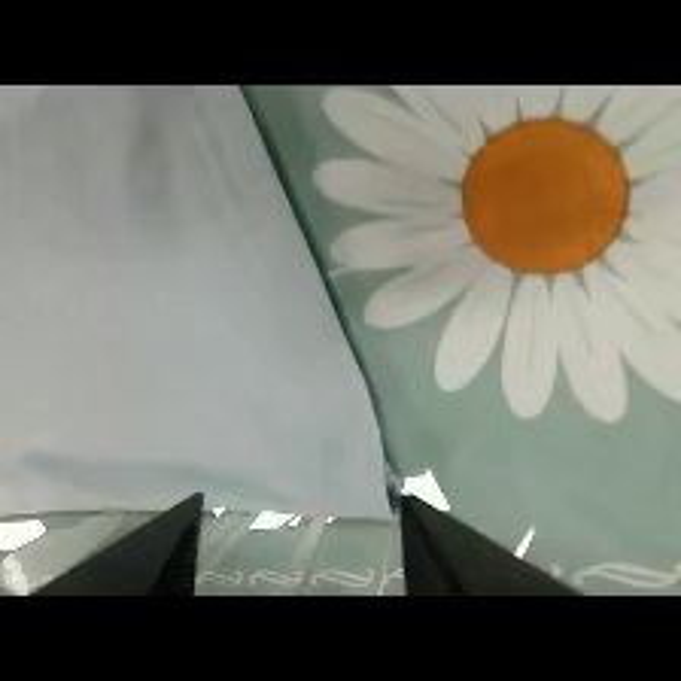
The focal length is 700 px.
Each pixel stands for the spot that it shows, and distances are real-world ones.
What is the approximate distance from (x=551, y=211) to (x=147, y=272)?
14.2 cm

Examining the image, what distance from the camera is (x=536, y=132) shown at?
0.171m

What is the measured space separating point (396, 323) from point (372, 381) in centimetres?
2.5

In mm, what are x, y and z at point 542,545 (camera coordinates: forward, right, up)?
(234, 83, -56)

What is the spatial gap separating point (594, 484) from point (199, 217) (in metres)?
0.151

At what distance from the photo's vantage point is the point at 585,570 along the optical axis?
23.1cm

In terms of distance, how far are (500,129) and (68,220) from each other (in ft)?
0.532

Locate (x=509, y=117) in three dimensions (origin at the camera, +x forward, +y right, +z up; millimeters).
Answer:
(172, 53, 64)

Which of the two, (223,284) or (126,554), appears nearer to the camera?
(126,554)

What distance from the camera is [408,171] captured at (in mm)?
191

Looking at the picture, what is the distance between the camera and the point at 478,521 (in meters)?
0.242

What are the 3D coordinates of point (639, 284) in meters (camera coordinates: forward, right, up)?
(0.177, 0.087, 0.024)

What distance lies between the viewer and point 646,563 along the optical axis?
21.8 centimetres

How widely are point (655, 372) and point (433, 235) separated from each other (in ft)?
0.229

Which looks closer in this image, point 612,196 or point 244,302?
point 612,196

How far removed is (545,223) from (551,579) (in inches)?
3.57

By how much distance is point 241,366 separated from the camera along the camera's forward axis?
25.4cm

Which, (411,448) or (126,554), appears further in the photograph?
(411,448)

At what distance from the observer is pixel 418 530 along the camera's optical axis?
6.97 inches

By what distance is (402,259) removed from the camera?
20.5 centimetres

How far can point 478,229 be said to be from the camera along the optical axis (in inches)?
7.46
